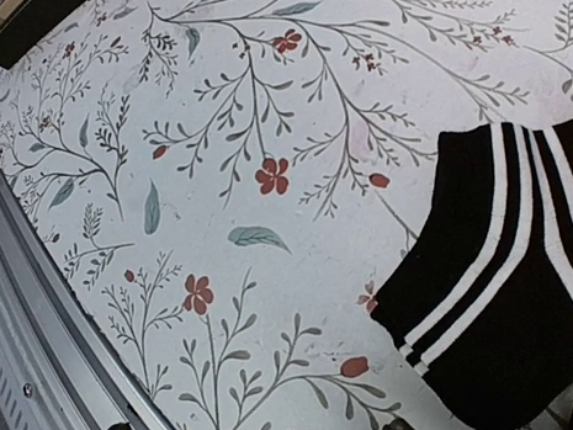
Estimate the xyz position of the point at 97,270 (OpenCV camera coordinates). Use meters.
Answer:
(-0.108, 0.032, 0.224)

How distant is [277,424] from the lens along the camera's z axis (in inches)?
5.92

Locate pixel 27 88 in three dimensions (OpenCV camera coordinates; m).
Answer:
(-0.261, -0.133, 0.360)

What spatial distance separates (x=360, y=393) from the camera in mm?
140

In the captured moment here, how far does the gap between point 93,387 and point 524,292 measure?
214mm

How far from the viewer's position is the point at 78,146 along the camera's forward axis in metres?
0.27

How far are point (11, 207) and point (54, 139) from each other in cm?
7.6

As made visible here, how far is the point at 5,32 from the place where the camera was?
360mm

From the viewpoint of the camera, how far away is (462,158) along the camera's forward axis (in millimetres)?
134

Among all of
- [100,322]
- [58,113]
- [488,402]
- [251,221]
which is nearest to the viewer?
[488,402]

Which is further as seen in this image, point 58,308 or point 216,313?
point 58,308

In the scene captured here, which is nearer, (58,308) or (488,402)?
(488,402)

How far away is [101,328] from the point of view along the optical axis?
8.29 inches

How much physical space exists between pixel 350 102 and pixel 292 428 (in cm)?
13.4

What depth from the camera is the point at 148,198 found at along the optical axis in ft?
0.72

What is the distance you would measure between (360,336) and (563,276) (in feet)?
0.24

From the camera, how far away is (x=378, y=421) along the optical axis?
0.13 meters

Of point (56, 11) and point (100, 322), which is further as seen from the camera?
point (56, 11)

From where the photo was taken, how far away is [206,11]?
24.3 centimetres

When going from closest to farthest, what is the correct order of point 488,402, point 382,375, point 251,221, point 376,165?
point 488,402 → point 382,375 → point 376,165 → point 251,221

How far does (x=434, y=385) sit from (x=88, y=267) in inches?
7.85

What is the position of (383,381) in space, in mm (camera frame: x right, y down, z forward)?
(35, 58, 137)

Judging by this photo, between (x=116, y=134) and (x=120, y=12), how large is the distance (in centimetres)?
13.0
